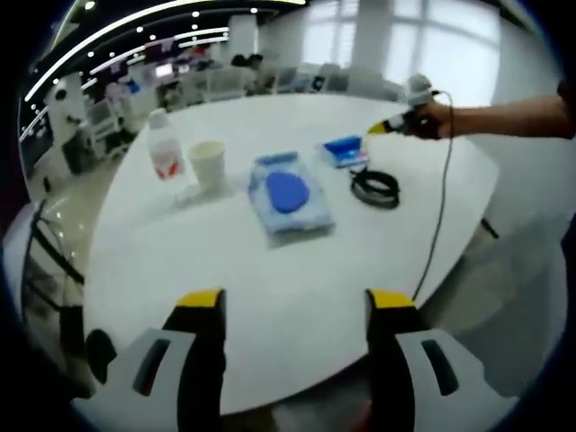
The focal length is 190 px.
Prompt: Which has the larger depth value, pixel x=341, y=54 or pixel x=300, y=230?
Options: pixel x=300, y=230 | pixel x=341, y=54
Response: pixel x=341, y=54

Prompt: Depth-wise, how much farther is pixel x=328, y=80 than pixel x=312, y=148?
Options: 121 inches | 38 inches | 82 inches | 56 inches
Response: 56 inches

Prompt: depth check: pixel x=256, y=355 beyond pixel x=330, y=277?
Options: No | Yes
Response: No

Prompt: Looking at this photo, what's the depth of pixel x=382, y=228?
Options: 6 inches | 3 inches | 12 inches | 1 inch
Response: 12 inches

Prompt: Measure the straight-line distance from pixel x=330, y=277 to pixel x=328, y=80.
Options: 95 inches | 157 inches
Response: 95 inches

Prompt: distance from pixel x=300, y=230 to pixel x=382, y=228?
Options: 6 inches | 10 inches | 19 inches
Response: 6 inches

